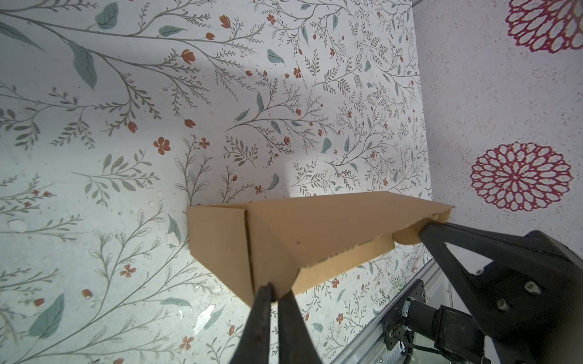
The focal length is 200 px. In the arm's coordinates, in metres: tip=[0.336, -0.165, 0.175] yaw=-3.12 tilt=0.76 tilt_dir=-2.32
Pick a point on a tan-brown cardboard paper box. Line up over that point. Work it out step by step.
Tan-brown cardboard paper box: at (290, 243)
Spot straight below the gripper: (249, 273)
Offset right in the image ≈ 0.002 m
Offset up in the image ≈ 0.023 m
Image right, in the arm's axes = (cos(yaw), sin(yaw)) = (cos(-3.12), sin(-3.12)) = (-1.000, -0.022)
Image up, in the arm's axes = (-sin(yaw), cos(yaw)) = (0.022, -1.000)
Move = offset right × image right + offset up × image up = 0.002 × (-1.000, -0.022) + 0.023 × (0.022, -1.000) = (-0.001, -0.023) m
Target = tip + move = (0.336, -0.165) + (-0.001, -0.023) = (0.335, -0.188) m
Distance to move = √((-0.001)² + (-0.023)²) = 0.023 m
Lined up before moving (within 0.02 m)? 0.023 ≥ 0.02, so no
